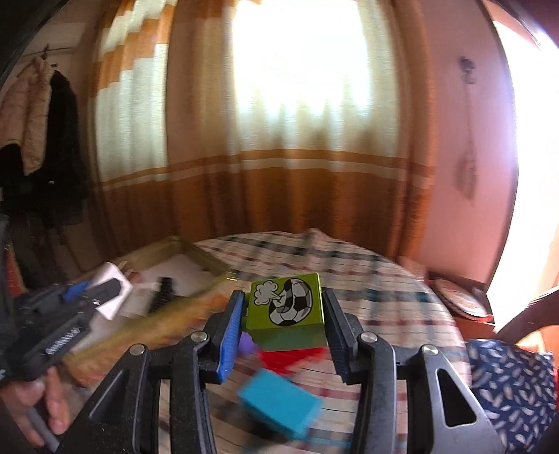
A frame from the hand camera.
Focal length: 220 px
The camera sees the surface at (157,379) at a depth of 6 cm.
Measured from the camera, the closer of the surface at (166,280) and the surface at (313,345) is the surface at (313,345).
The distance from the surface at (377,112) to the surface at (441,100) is 29 cm.
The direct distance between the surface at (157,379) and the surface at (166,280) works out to 23 cm.
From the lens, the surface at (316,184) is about 67 cm away.
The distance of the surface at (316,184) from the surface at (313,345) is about 63 cm.
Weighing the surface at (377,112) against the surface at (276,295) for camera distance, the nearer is the surface at (276,295).
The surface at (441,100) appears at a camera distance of 47 cm.
